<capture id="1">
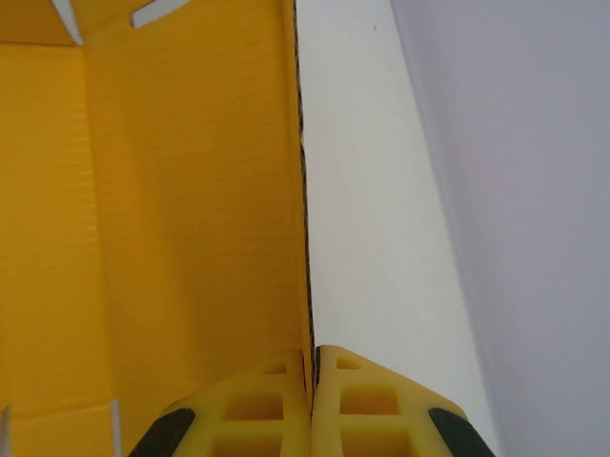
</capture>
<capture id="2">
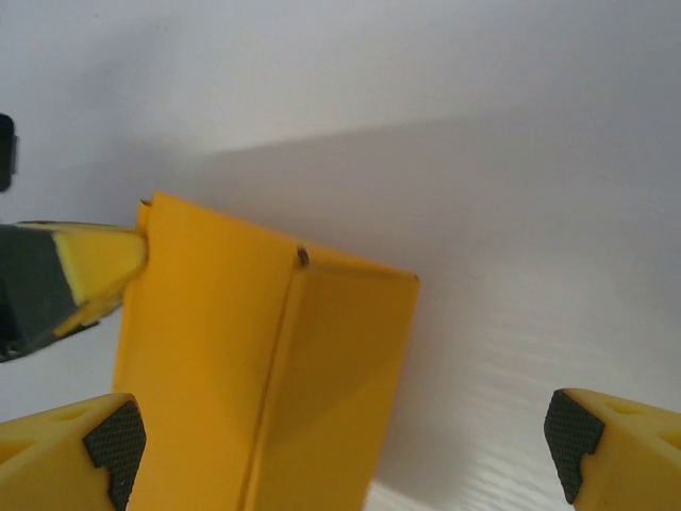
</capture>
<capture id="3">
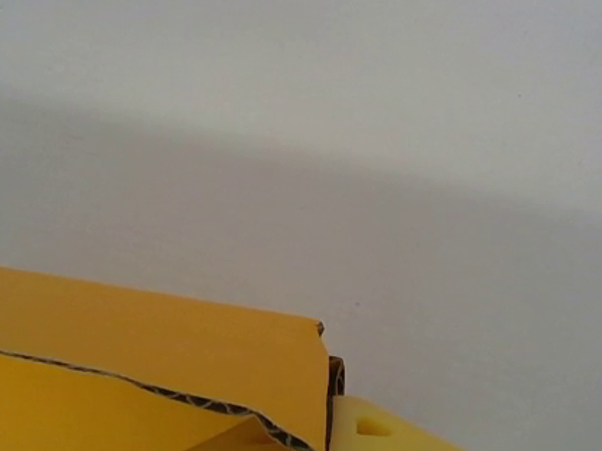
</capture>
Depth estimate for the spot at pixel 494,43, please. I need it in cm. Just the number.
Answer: 23.7
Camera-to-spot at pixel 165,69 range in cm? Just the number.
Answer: 25.0
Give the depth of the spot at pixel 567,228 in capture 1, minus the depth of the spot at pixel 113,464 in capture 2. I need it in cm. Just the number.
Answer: 29.8
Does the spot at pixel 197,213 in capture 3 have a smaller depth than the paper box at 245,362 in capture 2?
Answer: No
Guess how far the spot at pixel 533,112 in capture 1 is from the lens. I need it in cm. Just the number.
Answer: 37.8
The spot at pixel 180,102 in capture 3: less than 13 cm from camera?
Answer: No
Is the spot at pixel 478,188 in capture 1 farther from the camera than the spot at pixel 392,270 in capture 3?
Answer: Yes
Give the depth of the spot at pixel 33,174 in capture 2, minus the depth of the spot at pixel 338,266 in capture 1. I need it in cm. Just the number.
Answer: 7.3
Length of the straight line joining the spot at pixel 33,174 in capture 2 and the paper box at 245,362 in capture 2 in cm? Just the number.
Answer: 37.5
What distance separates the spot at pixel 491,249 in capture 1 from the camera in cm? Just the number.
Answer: 43.7
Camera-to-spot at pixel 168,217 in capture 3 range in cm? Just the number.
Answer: 22.6
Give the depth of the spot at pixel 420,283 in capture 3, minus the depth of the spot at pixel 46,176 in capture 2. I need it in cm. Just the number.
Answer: -15.6
